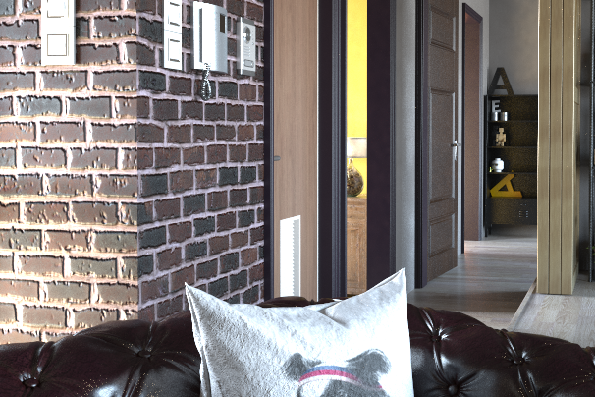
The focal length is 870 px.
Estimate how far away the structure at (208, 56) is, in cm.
338.0
